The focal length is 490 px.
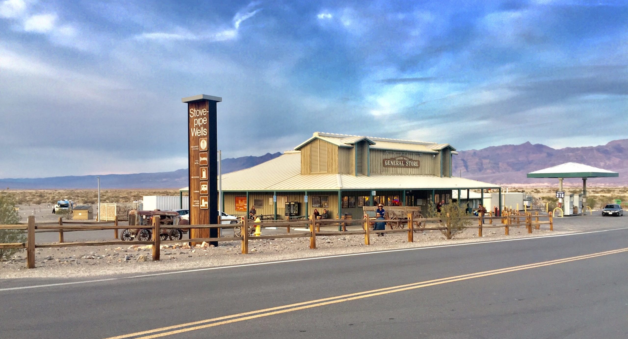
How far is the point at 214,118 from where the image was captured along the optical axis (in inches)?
798

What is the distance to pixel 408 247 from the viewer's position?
1794cm

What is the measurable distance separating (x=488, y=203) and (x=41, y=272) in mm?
46546

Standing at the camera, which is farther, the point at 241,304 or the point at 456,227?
the point at 456,227

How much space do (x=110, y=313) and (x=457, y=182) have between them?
118ft

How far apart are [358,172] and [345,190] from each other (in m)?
3.39

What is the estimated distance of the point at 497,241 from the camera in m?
21.0

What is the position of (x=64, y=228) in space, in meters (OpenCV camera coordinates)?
(-7.26, 1.72, 14.41)

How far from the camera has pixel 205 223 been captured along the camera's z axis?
1988 cm

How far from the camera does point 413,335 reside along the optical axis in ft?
21.6

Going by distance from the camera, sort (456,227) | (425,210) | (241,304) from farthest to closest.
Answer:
(425,210) > (456,227) > (241,304)

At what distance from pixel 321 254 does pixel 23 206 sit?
67455 mm

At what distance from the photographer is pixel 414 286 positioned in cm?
989

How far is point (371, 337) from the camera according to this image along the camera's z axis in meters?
6.48

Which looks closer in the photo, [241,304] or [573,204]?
[241,304]

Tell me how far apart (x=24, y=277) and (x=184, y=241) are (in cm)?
465

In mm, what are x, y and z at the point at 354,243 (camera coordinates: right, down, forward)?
(1760, 3187, 21297)

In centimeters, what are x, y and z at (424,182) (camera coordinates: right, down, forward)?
(830, 98, 3703)

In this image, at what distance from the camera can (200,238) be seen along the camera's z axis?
692 inches

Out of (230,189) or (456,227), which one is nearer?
(456,227)

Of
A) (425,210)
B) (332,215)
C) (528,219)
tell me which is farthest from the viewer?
(425,210)

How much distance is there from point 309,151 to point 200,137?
16647 millimetres

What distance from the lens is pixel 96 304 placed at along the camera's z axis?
8195 millimetres
